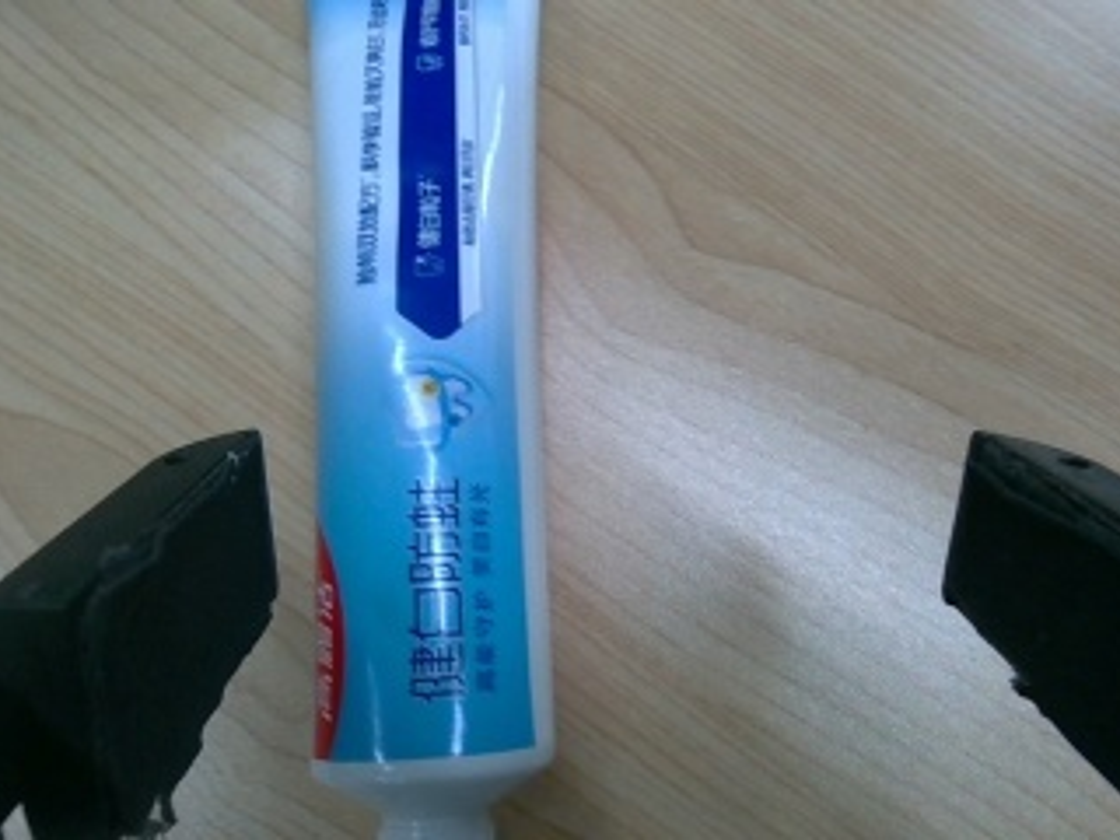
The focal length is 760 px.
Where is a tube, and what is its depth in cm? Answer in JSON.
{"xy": [435, 435], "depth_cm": 12.0}
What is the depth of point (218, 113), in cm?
17.6
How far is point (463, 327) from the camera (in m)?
0.128
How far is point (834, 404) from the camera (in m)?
0.154
